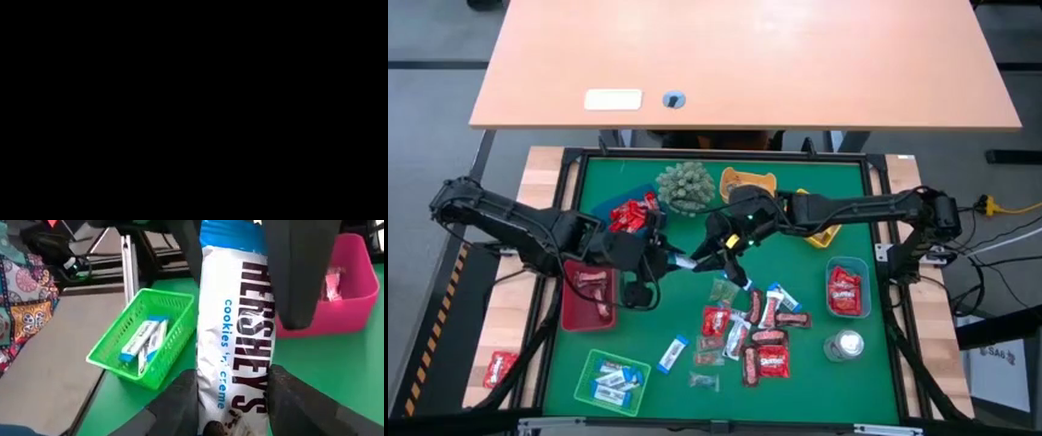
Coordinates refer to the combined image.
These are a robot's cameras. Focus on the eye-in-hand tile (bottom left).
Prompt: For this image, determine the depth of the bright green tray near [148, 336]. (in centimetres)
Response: Roughly 46.7 centimetres.

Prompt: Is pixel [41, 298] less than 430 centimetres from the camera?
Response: Yep.

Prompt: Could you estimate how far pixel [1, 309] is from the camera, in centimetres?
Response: Roughly 214.2 centimetres.

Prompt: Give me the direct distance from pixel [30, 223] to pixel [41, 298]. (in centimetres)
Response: Roughly 195.7 centimetres.

